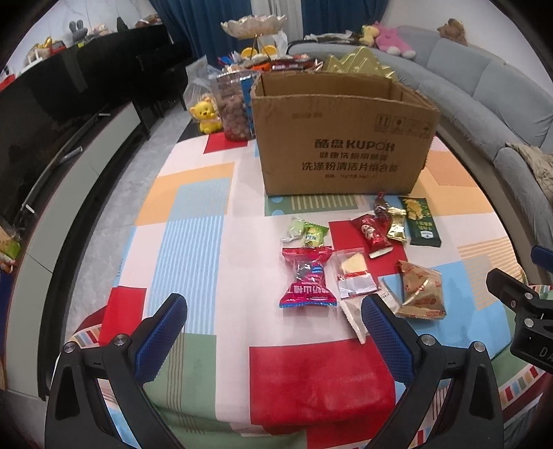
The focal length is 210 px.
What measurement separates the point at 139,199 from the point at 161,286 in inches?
39.74

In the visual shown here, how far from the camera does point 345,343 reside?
7.66 inches

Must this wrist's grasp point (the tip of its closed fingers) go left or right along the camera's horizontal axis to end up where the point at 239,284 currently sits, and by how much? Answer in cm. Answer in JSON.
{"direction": "left", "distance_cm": 4.1}

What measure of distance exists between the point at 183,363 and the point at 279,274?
0.159 metres

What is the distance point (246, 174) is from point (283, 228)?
134 mm

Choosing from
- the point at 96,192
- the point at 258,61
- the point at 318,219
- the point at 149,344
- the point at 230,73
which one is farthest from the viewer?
the point at 96,192

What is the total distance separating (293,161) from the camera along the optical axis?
0.256m

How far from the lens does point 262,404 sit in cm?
16.6

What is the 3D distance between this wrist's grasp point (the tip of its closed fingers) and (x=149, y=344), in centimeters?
8.2

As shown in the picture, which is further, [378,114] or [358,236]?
[358,236]

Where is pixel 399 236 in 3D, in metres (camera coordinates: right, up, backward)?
(0.168, -0.002, -0.250)

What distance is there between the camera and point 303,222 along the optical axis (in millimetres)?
272

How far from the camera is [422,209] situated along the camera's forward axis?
265 millimetres

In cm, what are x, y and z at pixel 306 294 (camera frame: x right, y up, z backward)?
(3.3, -6.1, -20.7)

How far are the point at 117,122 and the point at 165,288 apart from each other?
1.481 m

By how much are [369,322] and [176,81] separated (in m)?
2.190

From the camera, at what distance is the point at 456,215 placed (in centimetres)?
26.4

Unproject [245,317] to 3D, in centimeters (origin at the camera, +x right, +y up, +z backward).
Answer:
(-3.1, -9.3, -22.3)

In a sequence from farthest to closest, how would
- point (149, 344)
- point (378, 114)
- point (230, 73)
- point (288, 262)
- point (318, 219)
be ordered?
1. point (230, 73)
2. point (318, 219)
3. point (288, 262)
4. point (378, 114)
5. point (149, 344)

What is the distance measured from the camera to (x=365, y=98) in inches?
6.93

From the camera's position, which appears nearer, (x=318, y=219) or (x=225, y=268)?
(x=225, y=268)

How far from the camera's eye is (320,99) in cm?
18.4

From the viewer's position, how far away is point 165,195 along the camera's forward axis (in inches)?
13.95

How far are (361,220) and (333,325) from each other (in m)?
0.135

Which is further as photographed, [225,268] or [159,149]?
[159,149]

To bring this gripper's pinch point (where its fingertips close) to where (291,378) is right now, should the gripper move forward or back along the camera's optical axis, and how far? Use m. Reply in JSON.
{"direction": "forward", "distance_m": 0.050}

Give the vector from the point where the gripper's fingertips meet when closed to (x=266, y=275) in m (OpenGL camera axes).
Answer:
(-0.009, -0.013, -0.120)
